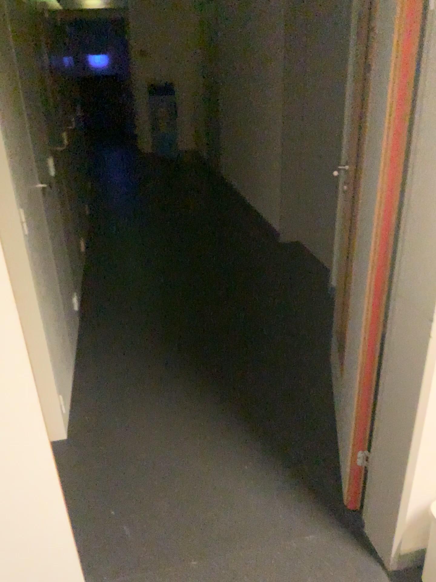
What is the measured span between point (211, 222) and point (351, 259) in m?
3.20

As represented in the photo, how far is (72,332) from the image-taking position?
2.71 m

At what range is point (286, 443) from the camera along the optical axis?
78.8 inches

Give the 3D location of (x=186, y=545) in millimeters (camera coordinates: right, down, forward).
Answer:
(-101, 854, 1594)

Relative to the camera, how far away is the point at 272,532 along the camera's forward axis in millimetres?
1632

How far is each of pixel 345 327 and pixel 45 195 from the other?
1.60 meters

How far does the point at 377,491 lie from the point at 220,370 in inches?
44.3

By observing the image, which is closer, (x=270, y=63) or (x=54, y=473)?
(x=54, y=473)

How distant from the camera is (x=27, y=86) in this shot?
230 centimetres

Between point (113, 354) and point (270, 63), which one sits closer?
point (113, 354)

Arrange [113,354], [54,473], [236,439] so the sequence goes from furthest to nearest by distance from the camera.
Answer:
[113,354] → [236,439] → [54,473]

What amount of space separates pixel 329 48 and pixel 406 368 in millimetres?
2516

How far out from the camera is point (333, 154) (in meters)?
3.19

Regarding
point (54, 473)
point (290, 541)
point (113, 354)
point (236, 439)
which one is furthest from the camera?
point (113, 354)

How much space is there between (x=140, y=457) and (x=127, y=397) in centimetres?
41

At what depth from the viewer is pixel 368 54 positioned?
1.36 m

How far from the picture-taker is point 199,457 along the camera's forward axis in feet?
6.40

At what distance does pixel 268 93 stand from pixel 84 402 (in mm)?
2952

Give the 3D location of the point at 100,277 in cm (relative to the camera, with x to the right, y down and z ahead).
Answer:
(-87, -5, 360)

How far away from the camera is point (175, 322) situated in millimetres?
2961

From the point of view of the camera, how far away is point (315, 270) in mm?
3533

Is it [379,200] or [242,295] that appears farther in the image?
[242,295]

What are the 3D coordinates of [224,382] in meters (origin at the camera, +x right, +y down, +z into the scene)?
(0.04, 0.48, 2.40)
